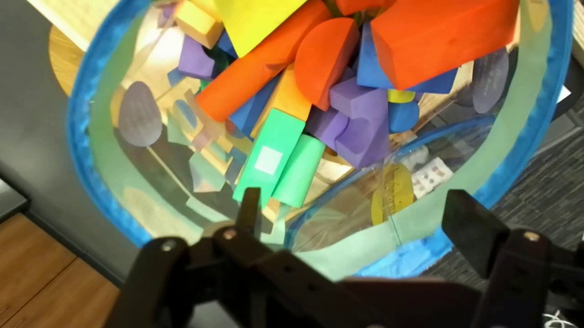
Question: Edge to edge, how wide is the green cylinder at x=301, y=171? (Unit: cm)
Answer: Maybe 3.4 cm.

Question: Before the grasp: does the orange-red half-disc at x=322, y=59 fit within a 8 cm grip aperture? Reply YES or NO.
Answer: YES

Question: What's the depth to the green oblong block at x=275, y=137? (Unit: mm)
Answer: The green oblong block at x=275, y=137 sits about 338 mm away.

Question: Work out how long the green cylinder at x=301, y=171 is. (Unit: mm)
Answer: Approximately 78 mm.

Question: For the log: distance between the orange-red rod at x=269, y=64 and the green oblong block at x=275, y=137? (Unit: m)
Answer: The distance is about 0.072 m.

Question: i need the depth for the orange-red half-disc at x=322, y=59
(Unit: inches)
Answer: 12.1 in.

